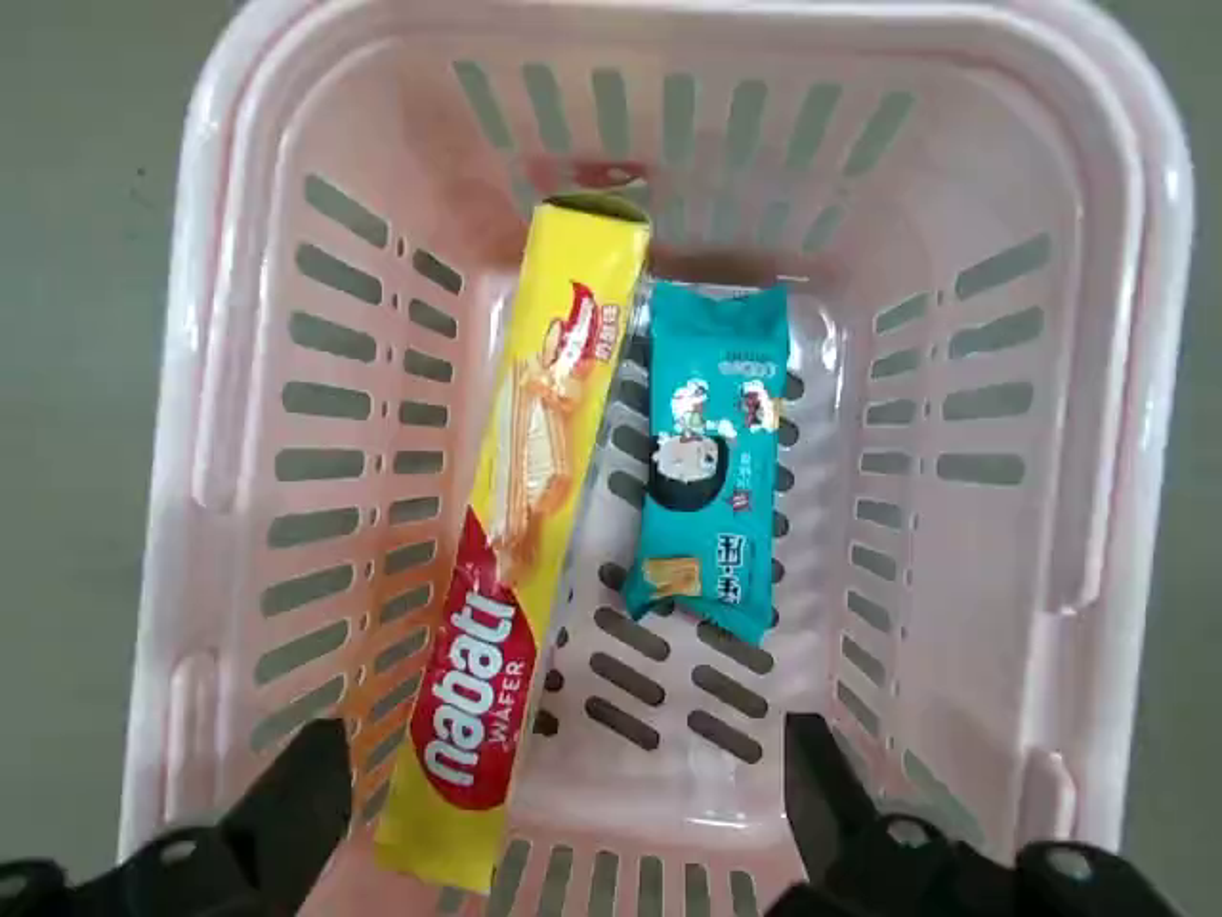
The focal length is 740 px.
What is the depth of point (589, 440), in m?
0.205
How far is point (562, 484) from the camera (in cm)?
20.3
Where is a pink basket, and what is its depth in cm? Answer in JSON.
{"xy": [1117, 249], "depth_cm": 14.1}
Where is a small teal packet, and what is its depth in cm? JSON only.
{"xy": [713, 453], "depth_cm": 25.8}
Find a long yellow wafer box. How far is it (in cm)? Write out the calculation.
Location: (524, 516)
Edge pixels: (429, 881), (600, 193)
Size in the image = √((600 − 429)² + (881 − 193)²) = 709 px
Real size ≈ 20.3 cm
Distance from the camera = focal length × real size / size in the image = 740 × 20.3 / 709 = 21.2 cm
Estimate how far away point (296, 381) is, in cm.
17.9
